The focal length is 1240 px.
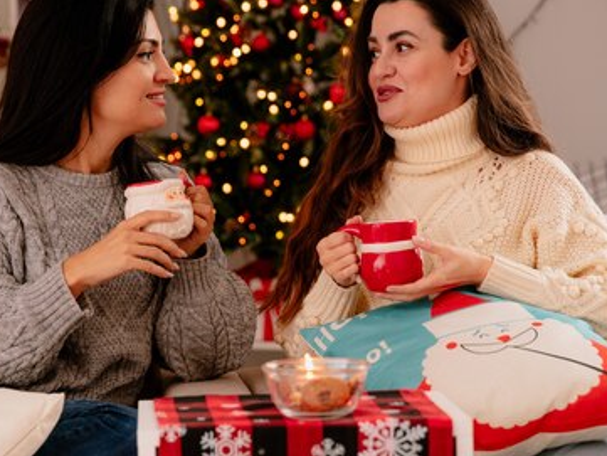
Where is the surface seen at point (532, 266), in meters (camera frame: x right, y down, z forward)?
(0.39, 0.07, 2.12)

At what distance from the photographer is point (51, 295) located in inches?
74.7

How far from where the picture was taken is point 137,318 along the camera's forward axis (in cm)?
215

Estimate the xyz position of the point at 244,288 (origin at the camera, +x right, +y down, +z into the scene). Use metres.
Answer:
(-0.11, 0.11, 2.25)

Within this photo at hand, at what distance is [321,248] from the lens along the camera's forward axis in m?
2.02

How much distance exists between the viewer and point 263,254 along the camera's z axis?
4388 millimetres

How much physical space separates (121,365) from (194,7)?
2.40m

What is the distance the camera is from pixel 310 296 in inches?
87.0

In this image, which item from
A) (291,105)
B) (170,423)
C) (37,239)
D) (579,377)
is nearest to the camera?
(170,423)

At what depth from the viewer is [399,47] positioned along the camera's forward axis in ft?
7.53

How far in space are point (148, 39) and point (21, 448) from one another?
2.89ft

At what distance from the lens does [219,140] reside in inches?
167

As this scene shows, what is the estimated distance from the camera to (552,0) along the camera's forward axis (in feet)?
16.0

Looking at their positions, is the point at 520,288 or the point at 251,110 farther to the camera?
the point at 251,110

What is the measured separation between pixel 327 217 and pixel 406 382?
1.97 ft

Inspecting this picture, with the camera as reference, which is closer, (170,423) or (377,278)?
(170,423)

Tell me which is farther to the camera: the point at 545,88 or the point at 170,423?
the point at 545,88

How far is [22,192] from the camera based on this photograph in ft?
6.89

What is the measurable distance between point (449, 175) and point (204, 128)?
2.06m

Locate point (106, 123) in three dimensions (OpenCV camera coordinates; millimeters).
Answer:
(-347, -184, 2192)

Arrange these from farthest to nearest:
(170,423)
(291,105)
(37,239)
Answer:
1. (291,105)
2. (37,239)
3. (170,423)

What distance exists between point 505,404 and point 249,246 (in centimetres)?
264

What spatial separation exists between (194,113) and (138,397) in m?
2.25
